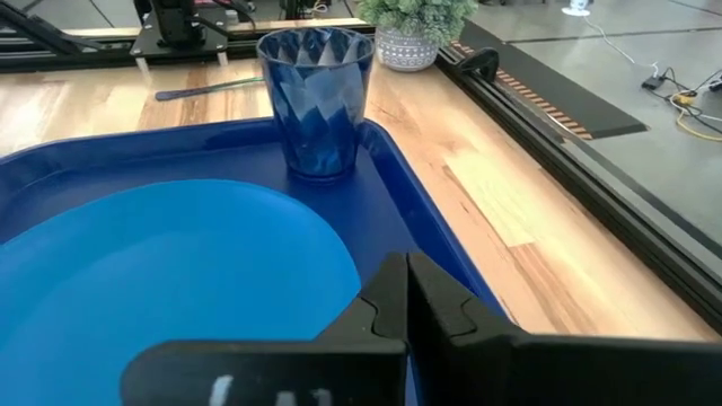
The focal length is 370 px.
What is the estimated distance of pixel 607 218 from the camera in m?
0.305

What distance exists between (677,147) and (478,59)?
205.9cm

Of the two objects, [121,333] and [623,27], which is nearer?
[121,333]

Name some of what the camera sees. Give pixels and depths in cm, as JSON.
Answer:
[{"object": "dark-blue cup", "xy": [316, 100], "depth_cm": 27.7}]

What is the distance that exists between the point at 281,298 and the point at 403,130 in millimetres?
242

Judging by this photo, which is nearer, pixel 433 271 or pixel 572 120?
pixel 433 271

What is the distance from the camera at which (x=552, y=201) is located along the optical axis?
32.8 centimetres

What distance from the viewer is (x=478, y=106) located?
45.3 centimetres

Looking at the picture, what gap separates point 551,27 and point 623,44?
580 mm

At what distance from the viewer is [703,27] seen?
331.1cm

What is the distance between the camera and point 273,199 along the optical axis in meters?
0.285

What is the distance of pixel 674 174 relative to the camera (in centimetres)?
173.7

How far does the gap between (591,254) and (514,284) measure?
7.7 cm

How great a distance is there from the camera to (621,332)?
236mm

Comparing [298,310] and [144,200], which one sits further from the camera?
[144,200]

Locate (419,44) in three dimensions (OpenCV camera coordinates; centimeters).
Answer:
(7.3, -21.3, 48.0)

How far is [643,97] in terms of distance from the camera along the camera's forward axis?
2295mm

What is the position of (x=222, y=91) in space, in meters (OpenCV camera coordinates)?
(-0.174, -0.143, 0.454)
